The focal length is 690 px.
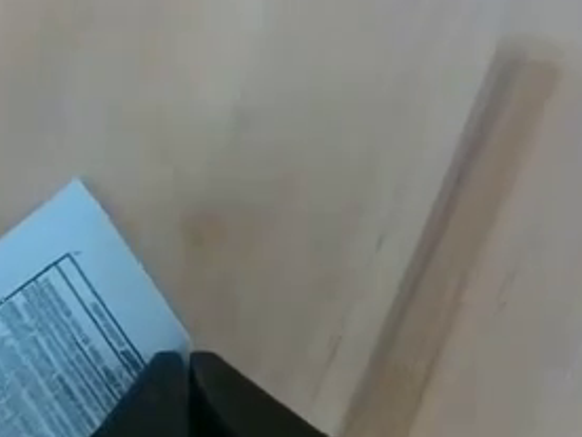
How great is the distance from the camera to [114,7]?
11.2 cm

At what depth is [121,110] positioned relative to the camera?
0.11 m

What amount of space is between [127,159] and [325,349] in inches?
1.82

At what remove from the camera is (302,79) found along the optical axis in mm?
117

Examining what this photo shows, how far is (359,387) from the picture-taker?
120 millimetres

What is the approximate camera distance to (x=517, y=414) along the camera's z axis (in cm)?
12.4

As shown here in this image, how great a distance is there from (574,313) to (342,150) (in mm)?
47

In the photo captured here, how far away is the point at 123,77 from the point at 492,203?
0.06 meters

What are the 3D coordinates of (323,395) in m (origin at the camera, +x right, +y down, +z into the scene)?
(0.005, 0.030, 0.119)

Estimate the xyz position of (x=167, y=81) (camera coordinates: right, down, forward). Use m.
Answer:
(-0.020, -0.023, 0.114)

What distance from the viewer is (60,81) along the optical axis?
11.1cm

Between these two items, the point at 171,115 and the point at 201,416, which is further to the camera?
the point at 171,115

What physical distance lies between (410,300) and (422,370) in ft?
0.04

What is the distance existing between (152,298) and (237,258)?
1.6 centimetres

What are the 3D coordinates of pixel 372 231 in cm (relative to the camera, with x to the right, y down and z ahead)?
(1.3, 0.2, 12.0)

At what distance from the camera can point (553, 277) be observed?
0.408 feet

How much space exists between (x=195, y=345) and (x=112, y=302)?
0.052ft

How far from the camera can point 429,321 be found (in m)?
0.12

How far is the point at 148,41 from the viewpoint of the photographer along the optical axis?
11.3 cm

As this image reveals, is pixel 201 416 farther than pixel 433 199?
No
